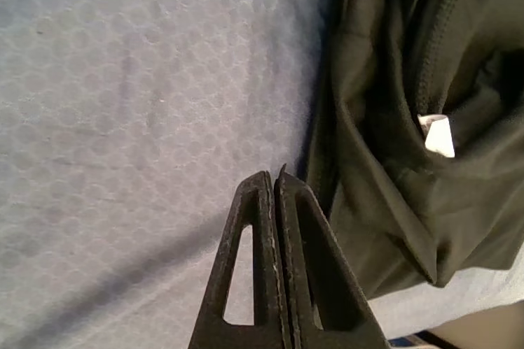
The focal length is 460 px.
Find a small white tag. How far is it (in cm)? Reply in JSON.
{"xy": [435, 122], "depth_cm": 23.2}
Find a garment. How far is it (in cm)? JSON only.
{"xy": [453, 45], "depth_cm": 22.4}
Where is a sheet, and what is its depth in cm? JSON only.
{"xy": [45, 92], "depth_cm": 16.2}
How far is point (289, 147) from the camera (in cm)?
23.1
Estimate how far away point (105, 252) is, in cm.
19.1
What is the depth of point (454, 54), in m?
0.23
